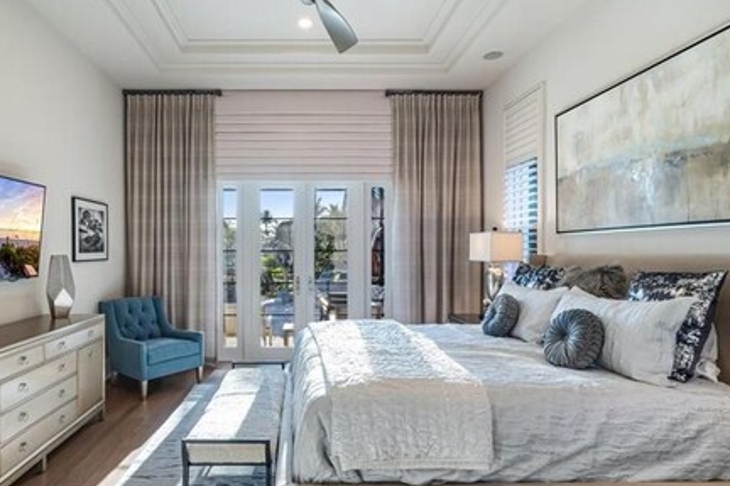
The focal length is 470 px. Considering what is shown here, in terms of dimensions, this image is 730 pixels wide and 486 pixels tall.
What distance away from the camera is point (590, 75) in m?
3.56

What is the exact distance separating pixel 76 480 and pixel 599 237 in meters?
3.68

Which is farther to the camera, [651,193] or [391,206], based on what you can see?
[391,206]

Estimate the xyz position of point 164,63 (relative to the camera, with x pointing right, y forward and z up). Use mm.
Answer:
(-1925, 4287, 1724)

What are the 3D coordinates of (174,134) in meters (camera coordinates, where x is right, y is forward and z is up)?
(-2.09, 4.92, 1.19)

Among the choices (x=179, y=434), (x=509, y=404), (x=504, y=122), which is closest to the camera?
(x=509, y=404)

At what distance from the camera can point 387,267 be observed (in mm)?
5448

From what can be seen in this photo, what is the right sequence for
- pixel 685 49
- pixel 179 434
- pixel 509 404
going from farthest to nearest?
pixel 179 434 → pixel 685 49 → pixel 509 404

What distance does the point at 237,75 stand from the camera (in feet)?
15.2

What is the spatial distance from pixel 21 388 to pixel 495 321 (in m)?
2.93

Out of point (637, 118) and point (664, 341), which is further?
point (637, 118)

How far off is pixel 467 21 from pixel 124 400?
427 cm

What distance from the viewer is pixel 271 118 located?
16.7ft

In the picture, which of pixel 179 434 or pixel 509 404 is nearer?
pixel 509 404

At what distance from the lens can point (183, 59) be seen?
4.25 meters

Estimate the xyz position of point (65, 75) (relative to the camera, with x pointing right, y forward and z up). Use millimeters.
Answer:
(-2502, 3627, 1402)

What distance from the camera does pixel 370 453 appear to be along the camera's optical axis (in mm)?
1975

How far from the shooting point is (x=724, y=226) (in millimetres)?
2538

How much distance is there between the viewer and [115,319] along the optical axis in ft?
13.6

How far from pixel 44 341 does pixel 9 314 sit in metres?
0.57

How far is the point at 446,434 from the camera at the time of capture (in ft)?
6.60

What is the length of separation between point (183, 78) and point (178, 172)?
0.99 metres

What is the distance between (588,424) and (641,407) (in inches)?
9.1
